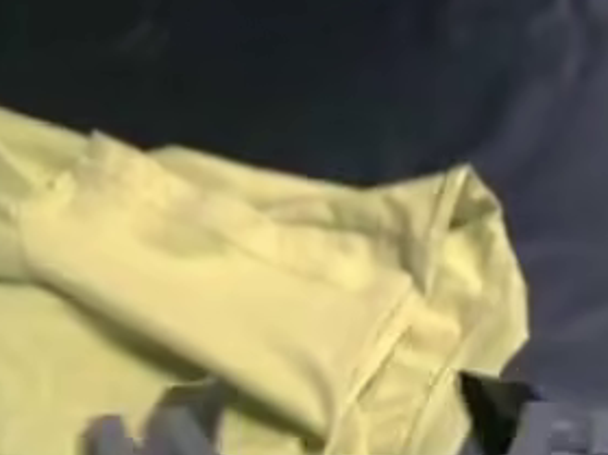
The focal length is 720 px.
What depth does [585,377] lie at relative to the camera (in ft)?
1.06

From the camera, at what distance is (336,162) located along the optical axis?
43.1cm

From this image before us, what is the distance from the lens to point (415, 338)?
321mm

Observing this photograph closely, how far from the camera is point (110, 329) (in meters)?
0.32

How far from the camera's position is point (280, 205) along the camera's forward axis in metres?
0.38

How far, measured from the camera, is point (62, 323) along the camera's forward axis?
324mm

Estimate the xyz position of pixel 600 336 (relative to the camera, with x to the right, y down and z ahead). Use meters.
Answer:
(0.142, 0.052, 0.341)

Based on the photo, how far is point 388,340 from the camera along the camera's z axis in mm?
316

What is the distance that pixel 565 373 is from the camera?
0.32 meters

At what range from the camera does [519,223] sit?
1.301ft
